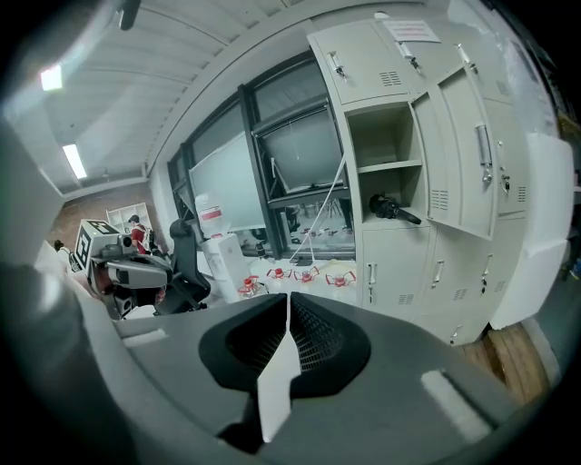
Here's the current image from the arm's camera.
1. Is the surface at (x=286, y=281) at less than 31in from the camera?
No.
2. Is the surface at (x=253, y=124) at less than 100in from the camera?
Yes.
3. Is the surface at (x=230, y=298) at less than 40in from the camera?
No.
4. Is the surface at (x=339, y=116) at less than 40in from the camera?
Yes.
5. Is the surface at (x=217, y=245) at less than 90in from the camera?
Yes.
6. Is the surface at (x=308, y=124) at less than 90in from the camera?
Yes.
